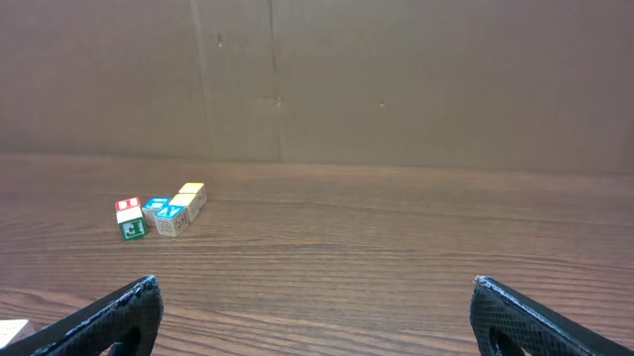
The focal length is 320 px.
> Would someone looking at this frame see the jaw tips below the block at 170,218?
Yes
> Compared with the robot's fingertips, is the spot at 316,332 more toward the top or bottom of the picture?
Bottom
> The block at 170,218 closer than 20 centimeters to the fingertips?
No
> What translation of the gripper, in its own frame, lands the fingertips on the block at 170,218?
19.0 centimeters left; 15.3 centimeters down; 28.7 centimeters forward
